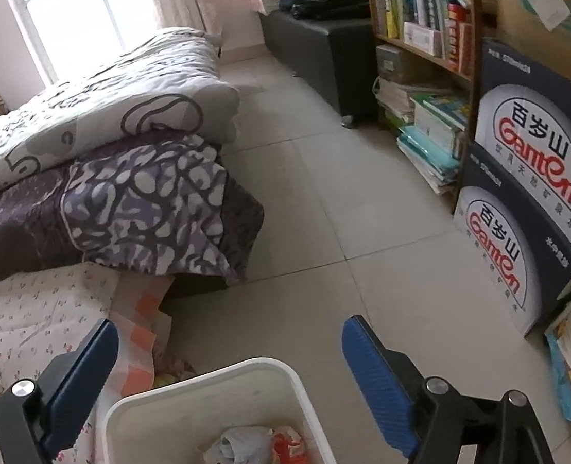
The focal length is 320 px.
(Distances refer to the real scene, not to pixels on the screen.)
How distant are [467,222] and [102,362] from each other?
0.797 m

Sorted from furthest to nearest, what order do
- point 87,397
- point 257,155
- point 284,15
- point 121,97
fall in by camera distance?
1. point 284,15
2. point 257,155
3. point 121,97
4. point 87,397

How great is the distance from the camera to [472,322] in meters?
0.567

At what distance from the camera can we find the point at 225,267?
1.636 feet

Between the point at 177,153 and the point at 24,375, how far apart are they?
1.397ft

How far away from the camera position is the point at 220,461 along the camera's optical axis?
38.8cm

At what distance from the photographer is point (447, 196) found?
82.7cm

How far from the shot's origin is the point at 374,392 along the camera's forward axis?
88 mm

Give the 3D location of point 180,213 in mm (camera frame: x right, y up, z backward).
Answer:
(-162, 29, -472)

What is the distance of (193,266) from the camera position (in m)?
0.496

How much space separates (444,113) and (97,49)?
2.489 m

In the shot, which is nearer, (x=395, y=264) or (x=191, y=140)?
(x=191, y=140)

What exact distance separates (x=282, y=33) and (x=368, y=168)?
3.271 feet

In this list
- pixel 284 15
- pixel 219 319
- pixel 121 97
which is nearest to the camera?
pixel 121 97

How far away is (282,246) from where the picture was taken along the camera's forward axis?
78.9cm

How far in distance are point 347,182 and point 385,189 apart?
0.394 feet

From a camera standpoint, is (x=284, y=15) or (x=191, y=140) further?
(x=284, y=15)

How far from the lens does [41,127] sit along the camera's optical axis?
1.746 feet

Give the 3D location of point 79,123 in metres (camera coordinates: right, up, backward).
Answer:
(-0.390, 0.216, -0.494)

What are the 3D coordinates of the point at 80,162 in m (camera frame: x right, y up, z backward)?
(-0.392, 0.139, -0.511)

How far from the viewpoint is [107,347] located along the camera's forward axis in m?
0.093

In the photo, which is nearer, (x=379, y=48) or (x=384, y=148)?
(x=379, y=48)

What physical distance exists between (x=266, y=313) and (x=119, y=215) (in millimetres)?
363
